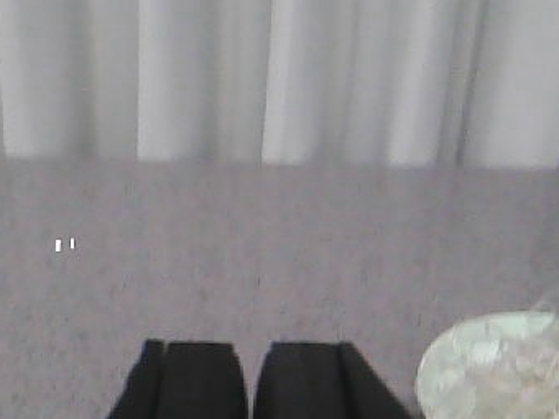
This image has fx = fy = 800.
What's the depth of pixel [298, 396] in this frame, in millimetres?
102

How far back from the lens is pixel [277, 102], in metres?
0.792

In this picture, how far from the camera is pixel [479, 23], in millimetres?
800

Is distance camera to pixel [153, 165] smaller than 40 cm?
no

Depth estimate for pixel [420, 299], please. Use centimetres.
59.6

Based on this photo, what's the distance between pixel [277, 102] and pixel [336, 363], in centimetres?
69.3

